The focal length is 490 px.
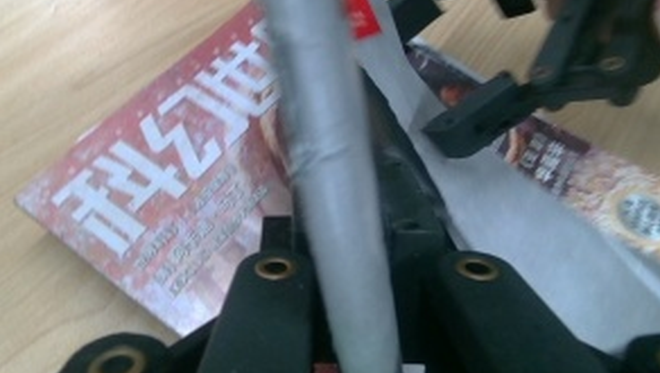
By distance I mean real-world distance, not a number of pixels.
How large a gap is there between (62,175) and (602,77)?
209mm

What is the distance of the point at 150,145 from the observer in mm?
211

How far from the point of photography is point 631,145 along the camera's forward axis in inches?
11.95

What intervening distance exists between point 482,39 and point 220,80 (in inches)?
7.48

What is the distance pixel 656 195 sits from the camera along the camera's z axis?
246mm

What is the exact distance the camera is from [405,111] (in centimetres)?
22.2

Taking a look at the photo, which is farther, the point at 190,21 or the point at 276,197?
the point at 190,21

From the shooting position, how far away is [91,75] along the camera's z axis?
0.266 m

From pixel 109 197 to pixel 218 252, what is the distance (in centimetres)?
5.1

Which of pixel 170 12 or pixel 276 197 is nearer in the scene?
pixel 276 197

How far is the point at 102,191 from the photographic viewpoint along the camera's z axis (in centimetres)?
19.7

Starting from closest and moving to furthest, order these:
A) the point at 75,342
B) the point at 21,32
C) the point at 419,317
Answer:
the point at 419,317 → the point at 75,342 → the point at 21,32

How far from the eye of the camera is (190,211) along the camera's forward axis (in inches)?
7.82

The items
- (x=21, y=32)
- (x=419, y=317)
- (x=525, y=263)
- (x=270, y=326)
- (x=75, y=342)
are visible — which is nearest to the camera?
(x=270, y=326)

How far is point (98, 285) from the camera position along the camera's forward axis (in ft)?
0.685

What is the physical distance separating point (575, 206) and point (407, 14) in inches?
4.78

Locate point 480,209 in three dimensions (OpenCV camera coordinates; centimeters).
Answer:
(6.6, 1.0, 22.5)

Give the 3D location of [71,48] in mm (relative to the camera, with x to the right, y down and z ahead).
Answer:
(-153, -81, 274)

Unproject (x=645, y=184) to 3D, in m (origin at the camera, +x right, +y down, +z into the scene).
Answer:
(0.153, -0.001, 0.249)

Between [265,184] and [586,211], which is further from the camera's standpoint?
[586,211]

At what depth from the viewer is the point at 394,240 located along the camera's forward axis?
8.2 centimetres

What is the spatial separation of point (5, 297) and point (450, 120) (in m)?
0.199

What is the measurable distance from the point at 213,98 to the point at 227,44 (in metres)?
0.038
